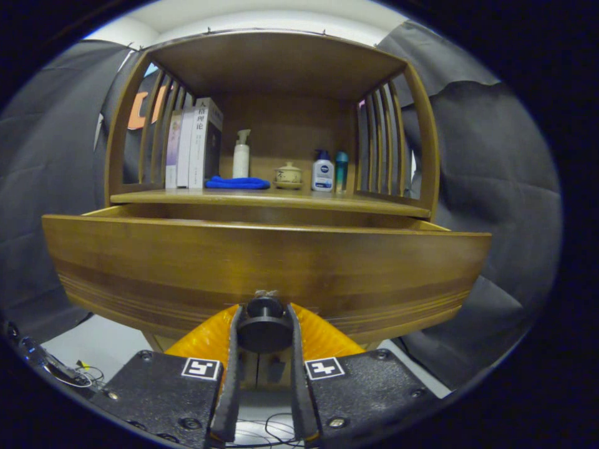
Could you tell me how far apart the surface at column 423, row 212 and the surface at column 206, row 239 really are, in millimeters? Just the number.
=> 321
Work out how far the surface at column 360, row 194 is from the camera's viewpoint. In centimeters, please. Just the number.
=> 56.0
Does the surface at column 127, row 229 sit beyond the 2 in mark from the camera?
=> yes
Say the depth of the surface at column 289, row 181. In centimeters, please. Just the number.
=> 51.8
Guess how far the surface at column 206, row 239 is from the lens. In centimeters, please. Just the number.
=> 12.9
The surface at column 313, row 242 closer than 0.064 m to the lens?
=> no
